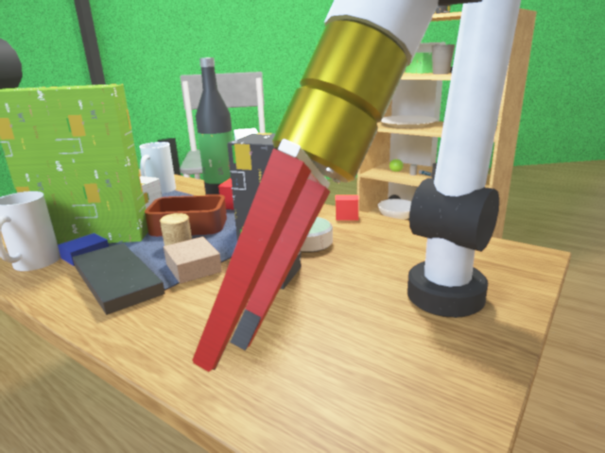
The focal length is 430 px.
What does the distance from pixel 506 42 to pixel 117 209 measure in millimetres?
637

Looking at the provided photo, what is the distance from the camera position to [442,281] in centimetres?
54.1

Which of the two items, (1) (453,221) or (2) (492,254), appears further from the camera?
(2) (492,254)

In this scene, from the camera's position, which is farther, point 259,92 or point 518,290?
point 259,92

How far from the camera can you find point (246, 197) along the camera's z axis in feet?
1.90

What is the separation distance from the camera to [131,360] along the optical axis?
0.48 m

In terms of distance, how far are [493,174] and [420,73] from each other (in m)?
0.53

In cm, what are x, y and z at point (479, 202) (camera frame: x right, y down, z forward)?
(19.7, -2.7, 48.3)

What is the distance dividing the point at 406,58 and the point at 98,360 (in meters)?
0.45

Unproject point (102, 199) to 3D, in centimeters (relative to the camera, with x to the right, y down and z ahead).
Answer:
(-34.5, -4.7, 75.0)

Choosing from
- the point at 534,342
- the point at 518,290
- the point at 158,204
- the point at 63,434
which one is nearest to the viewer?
the point at 534,342

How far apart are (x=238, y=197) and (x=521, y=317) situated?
38.8 cm

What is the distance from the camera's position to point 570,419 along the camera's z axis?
1.18 metres

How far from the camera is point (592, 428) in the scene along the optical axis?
1.15 metres

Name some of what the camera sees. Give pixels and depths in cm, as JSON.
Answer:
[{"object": "box", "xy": [117, 277], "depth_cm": 61.6}, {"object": "bottle", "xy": [213, 130], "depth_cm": 92.2}, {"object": "mug", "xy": [158, 164], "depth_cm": 102.1}, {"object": "cylinder", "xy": [175, 228], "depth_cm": 72.3}]

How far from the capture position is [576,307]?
1667 millimetres

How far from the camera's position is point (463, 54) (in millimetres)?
477

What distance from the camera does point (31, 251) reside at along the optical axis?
689 millimetres
